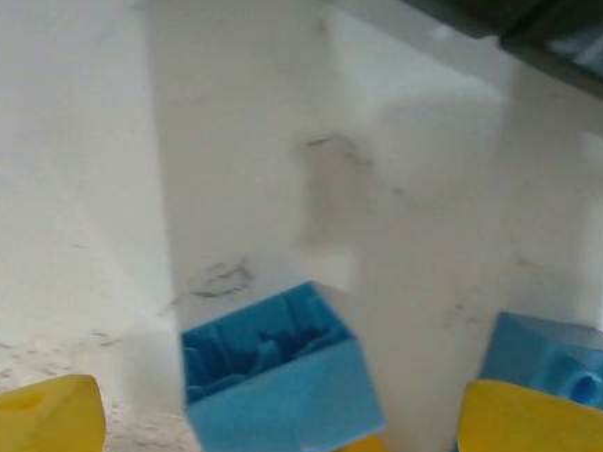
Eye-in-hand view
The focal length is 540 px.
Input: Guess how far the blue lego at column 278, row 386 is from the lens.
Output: 91 mm
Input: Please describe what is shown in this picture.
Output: Two yellow gripper fingers are visible at the lower edge of the view, with blue plastic blocks near them on a pale, scuffed surface and a dark object in the upper right corner.
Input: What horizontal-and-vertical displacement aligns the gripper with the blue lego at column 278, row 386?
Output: left: 1 mm, up: 6 mm
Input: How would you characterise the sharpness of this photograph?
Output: Somewhat blurry and soft
